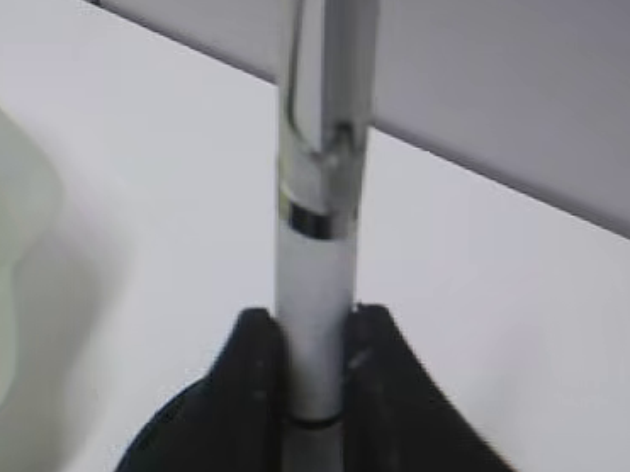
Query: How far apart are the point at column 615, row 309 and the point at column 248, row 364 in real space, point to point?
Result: ~245 mm.
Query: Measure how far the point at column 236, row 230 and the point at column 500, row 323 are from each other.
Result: ~106 mm.
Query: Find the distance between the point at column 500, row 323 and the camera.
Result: ~307 mm.
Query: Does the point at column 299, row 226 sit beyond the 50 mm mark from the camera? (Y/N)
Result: Y.
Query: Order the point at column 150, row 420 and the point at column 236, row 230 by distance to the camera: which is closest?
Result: The point at column 150, row 420.
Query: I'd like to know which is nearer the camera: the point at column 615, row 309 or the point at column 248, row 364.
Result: The point at column 248, row 364.
